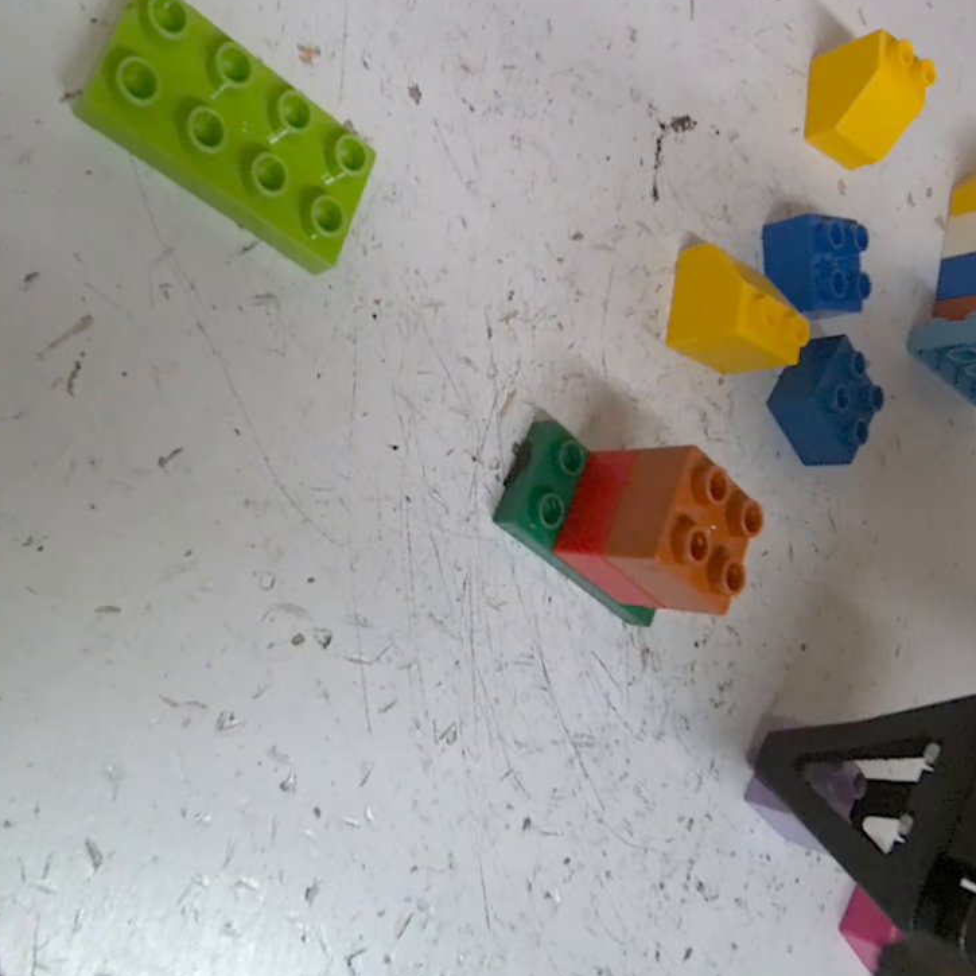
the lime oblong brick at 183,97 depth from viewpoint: 19.4 cm.
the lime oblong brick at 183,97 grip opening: 3.4 cm.
